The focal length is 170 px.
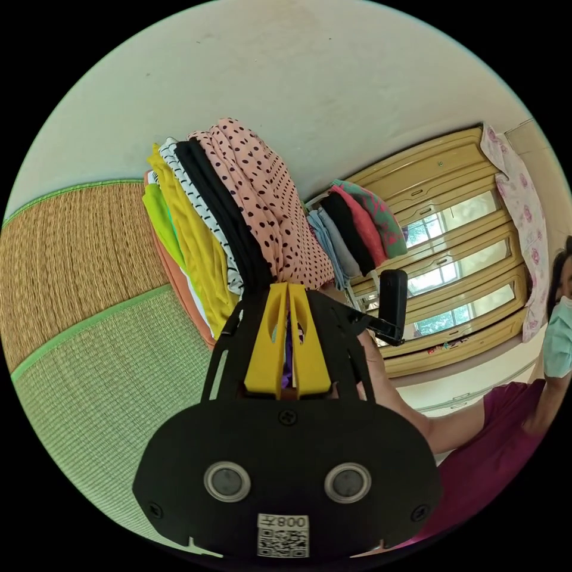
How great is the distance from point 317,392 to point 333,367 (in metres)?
0.014

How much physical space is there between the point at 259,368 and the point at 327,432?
0.128 ft

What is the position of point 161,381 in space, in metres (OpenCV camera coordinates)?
(-0.380, 0.260, 0.364)

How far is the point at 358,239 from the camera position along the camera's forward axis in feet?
3.567

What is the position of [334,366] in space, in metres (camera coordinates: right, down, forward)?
(0.020, 0.034, 0.070)

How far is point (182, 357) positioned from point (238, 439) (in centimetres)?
52.9

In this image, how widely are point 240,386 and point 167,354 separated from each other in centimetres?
50.9

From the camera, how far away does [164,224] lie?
36.4 centimetres

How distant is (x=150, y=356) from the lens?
0.364 meters

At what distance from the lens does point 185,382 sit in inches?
16.34

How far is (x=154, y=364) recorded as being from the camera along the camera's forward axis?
0.365 m

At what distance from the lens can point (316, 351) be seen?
0.077 m

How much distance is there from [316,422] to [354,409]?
0.048 feet

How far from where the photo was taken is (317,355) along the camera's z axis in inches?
2.97

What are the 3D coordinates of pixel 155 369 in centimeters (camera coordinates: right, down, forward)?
(-39.2, 22.3, 36.4)

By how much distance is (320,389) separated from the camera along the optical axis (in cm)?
6.2

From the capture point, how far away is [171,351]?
0.415 m

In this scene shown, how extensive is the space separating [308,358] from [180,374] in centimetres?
53.2
